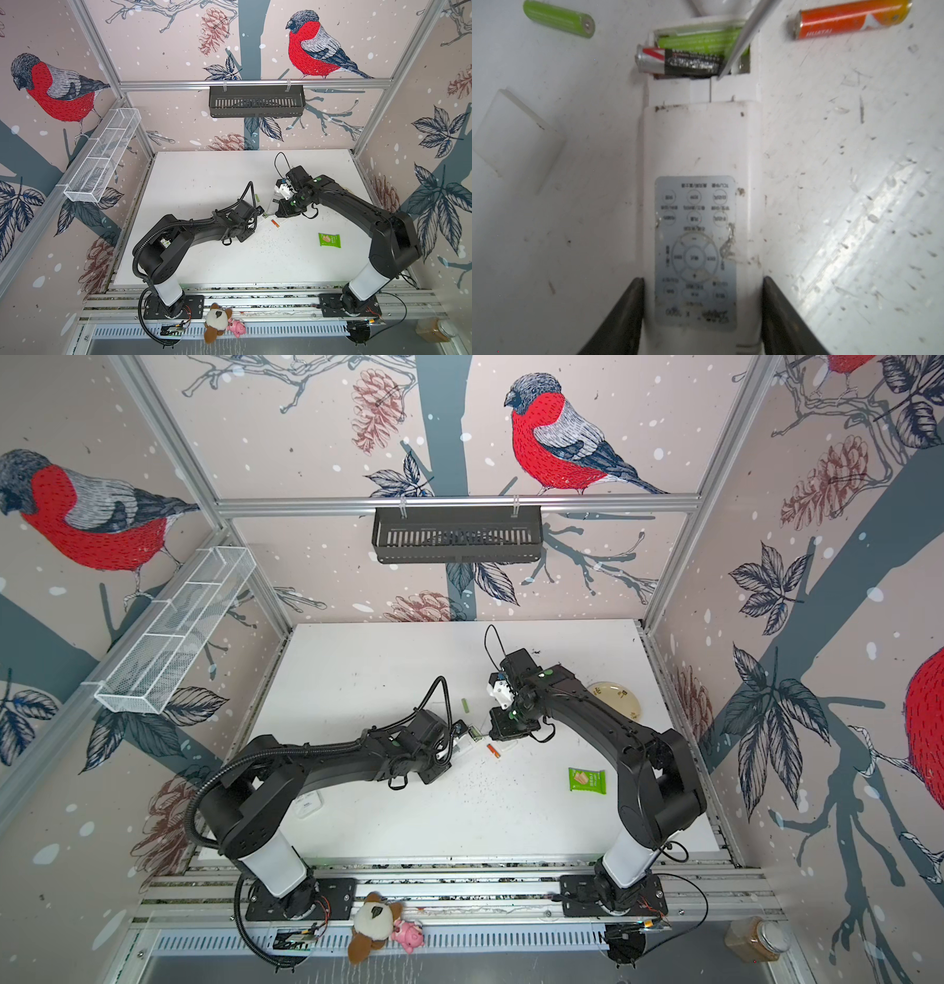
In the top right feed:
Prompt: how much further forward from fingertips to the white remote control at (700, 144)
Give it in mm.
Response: 19

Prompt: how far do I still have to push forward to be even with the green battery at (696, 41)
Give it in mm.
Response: 46

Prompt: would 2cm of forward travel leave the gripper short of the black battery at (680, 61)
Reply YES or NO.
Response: YES.

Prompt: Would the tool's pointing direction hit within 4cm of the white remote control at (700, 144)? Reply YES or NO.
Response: NO.

